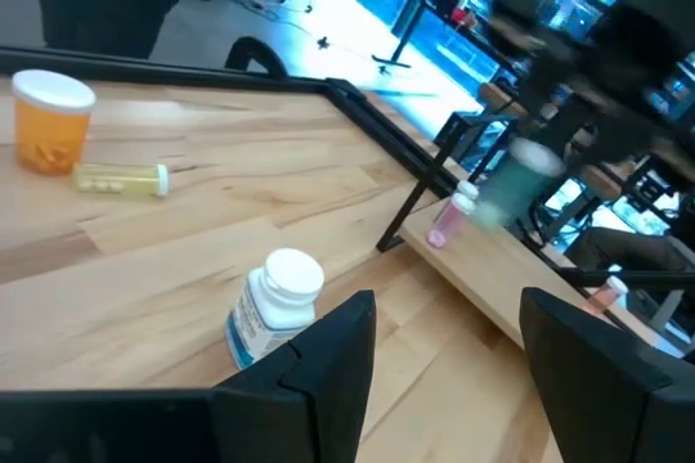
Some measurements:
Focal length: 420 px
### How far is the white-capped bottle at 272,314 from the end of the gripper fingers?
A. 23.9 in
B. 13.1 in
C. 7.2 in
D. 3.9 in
C. 7.2 in

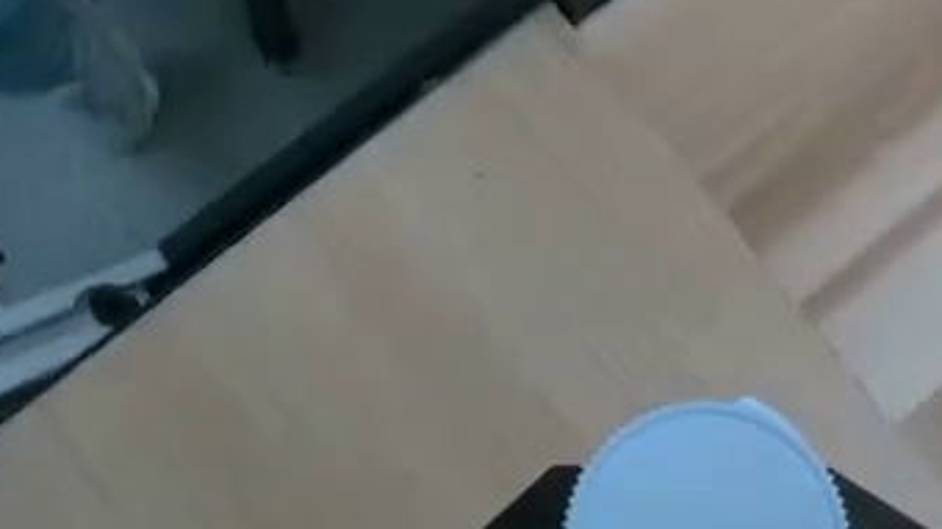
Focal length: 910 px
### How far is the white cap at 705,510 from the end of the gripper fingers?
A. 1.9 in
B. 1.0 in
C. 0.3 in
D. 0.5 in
B. 1.0 in

